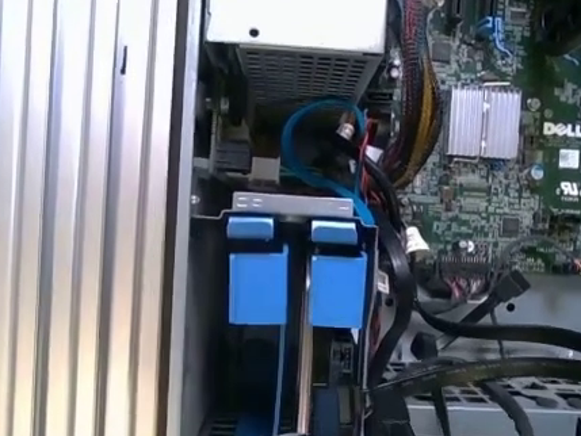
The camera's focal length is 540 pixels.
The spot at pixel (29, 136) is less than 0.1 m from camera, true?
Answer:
no
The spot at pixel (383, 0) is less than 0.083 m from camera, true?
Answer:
no
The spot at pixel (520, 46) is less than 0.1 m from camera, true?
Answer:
no
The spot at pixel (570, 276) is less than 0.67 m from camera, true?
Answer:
yes
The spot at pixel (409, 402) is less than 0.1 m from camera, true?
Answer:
no
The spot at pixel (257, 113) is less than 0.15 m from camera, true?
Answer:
no
